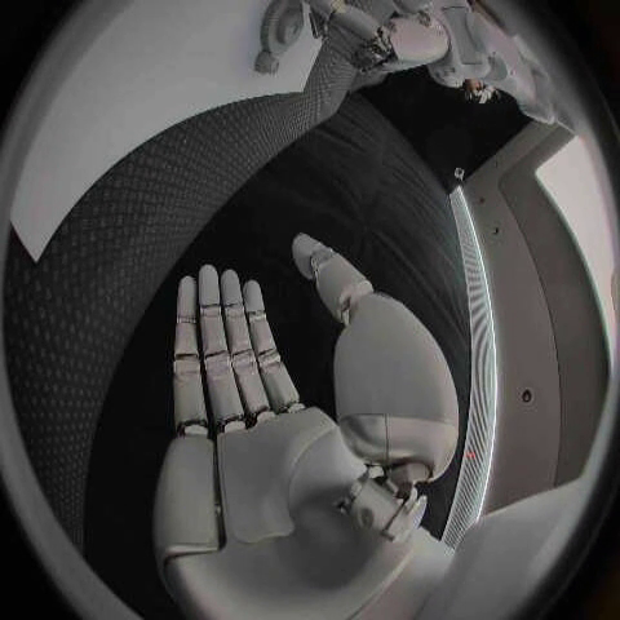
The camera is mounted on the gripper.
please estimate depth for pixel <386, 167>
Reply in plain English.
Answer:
The image puts pixel <386, 167> at a depth of 110.4 centimeters.
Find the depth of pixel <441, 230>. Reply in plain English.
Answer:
From the lens, pixel <441, 230> is about 123.4 centimeters away.
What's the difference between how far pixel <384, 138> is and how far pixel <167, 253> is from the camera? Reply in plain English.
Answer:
The camera's distance to pixel <384, 138> is greater than its distance to pixel <167, 253> by 108.0 centimeters.
